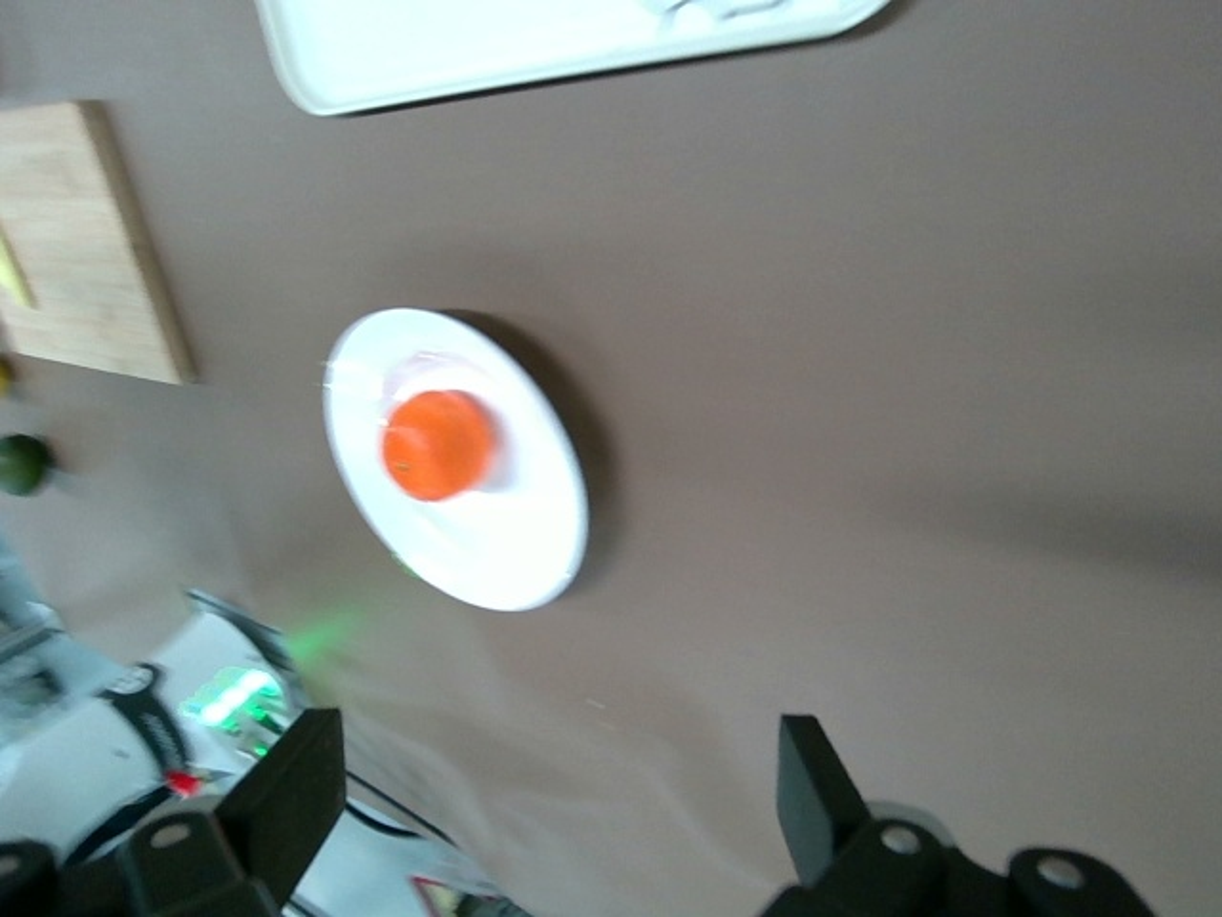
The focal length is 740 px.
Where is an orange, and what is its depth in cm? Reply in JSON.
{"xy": [440, 440], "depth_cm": 46.0}
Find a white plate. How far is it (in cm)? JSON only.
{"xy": [499, 545], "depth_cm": 53.0}
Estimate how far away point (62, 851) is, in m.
0.692
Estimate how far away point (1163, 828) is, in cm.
37.0
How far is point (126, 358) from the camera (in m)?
0.700
